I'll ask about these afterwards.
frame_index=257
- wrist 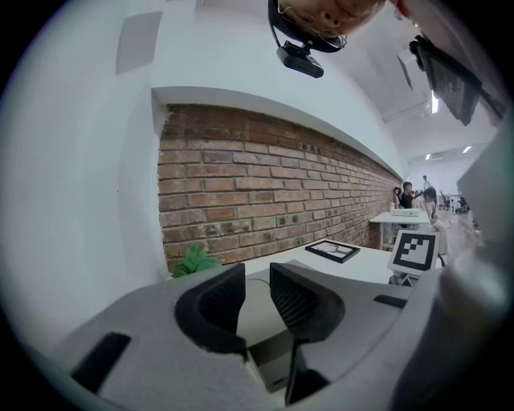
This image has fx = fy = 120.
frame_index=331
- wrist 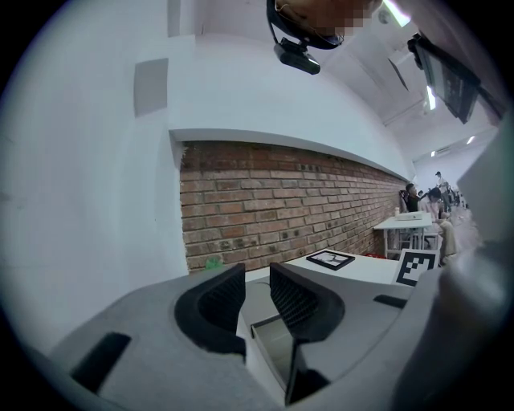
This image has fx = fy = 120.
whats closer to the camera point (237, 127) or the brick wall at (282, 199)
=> point (237, 127)
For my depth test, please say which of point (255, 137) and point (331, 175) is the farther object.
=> point (331, 175)
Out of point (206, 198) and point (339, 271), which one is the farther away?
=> point (206, 198)
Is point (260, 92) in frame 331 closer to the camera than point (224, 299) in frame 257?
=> no
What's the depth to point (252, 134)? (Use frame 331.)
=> 0.53 m
